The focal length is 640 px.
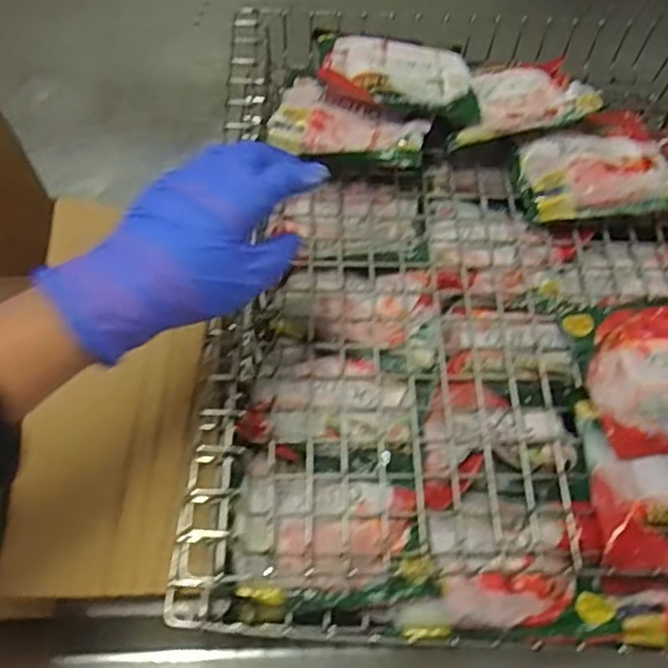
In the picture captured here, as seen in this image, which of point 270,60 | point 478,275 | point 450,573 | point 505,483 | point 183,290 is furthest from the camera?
point 270,60

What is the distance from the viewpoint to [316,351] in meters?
0.501

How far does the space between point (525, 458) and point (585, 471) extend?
0.136 feet

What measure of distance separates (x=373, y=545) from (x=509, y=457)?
0.386 ft

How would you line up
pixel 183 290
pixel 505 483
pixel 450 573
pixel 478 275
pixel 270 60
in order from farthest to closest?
pixel 270 60 → pixel 478 275 → pixel 505 483 → pixel 450 573 → pixel 183 290

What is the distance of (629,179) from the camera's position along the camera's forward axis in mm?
552

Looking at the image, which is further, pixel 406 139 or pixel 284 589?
pixel 406 139

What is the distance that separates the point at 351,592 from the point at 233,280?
0.221 meters

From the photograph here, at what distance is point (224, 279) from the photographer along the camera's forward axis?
0.348m

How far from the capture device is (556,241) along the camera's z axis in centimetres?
55.6

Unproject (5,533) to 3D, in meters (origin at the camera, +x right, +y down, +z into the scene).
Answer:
(-0.197, 0.119, 0.386)

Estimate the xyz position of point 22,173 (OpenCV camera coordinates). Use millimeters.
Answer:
(-229, -118, 472)

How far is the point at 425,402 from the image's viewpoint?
1.614ft

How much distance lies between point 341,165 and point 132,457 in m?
0.315

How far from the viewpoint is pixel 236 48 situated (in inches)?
22.83

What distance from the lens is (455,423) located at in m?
0.475

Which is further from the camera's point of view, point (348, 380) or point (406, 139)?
point (406, 139)

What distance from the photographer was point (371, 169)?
585 mm

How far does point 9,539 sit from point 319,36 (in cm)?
50.7

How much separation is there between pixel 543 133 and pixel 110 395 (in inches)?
17.00

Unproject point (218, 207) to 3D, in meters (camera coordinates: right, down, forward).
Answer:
(-0.064, -0.070, 0.355)

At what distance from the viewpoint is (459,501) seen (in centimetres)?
43.8

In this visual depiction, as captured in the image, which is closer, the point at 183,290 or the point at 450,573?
the point at 183,290
